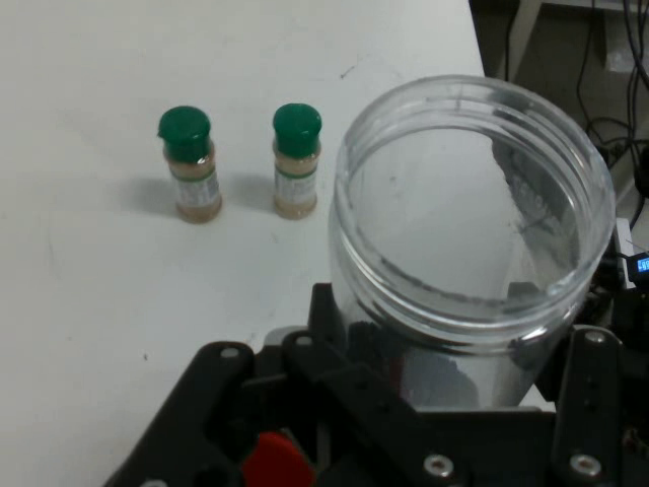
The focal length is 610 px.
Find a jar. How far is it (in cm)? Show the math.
Pixel: (184, 129)
Opposite edges: (169, 168), (214, 160)
Apparent size = √((214 − 169)² + (168 − 160)²) = 46 px
True size ≈ 3.3 cm
Distance = focal length × true size ÷ apparent size = 610 × 3.3 ÷ 46 = 43.8 cm
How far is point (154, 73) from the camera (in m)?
0.60
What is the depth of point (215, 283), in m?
0.48
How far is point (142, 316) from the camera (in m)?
0.46
